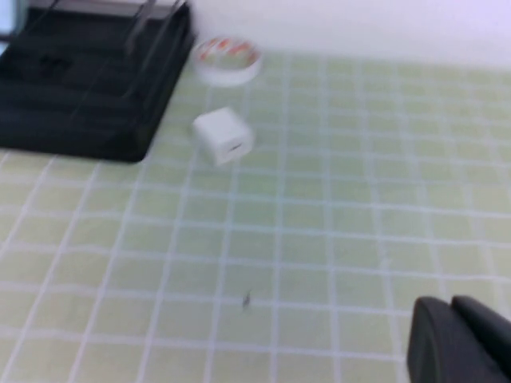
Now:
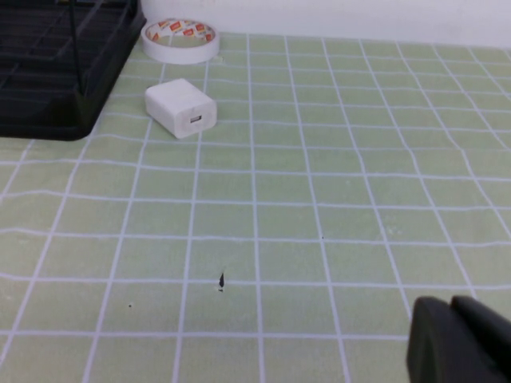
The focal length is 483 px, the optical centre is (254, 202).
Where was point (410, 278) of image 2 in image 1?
[401, 307]
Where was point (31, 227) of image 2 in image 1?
[99, 246]
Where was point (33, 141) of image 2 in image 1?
[99, 165]
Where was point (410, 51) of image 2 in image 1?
[438, 74]
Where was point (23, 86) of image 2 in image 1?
[91, 116]
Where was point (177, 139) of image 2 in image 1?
[218, 165]
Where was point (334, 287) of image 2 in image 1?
[337, 311]
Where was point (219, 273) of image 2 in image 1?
[245, 294]
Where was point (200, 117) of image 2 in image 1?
[238, 146]
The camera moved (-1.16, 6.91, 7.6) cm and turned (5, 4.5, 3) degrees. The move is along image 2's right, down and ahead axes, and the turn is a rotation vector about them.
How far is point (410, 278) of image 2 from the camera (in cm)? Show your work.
Same point in image 1: (401, 307)
Lens distortion: small
With the camera's turn undone = (401, 307) rotated by (-5, -4.5, -3) degrees = (370, 342)
Disparity in y = 342 - 278 = 64 px
Pixels from centre = 342 - 202 = 140 px
Depth = (focal length * move down - pixels from centre * move ahead) / disparity = (483 * 6.91 - 140 * 7.6) / 64 = (3337.53 - 1064) / 64 = 2273.53 / 64 = 35.5 cm
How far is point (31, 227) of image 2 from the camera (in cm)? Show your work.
Same point in image 1: (99, 246)
Lens distortion: small
With the camera's turn undone = (99, 246) rotated by (-5, -4.5, -3) degrees = (57, 300)
Disparity in y = 300 - 227 = 73 px
Pixels from centre = 300 - 202 = 98 px
Depth = (focal length * move down - pixels from centre * move ahead) / disparity = (483 * 6.91 - 98 * 7.6) / 73 = (3337.53 - 744.8) / 73 = 2592.73 / 73 = 35.5 cm
